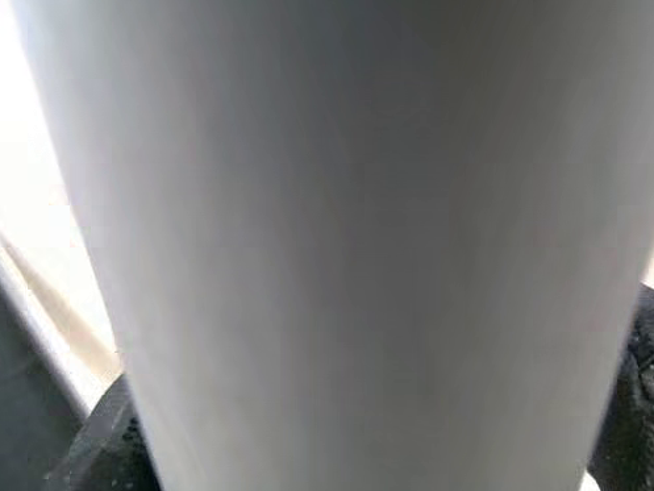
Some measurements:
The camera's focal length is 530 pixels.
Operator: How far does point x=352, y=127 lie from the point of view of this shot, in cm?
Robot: Estimated at 4.1 cm.
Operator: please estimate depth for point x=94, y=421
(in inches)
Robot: 2.7 in, roughly.
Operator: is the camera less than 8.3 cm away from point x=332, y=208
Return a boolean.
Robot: True
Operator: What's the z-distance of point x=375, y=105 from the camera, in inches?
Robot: 1.6 in, roughly.
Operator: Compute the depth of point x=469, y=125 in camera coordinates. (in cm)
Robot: Roughly 4.0 cm.
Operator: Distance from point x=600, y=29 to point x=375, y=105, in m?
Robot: Somewhere around 0.018 m.
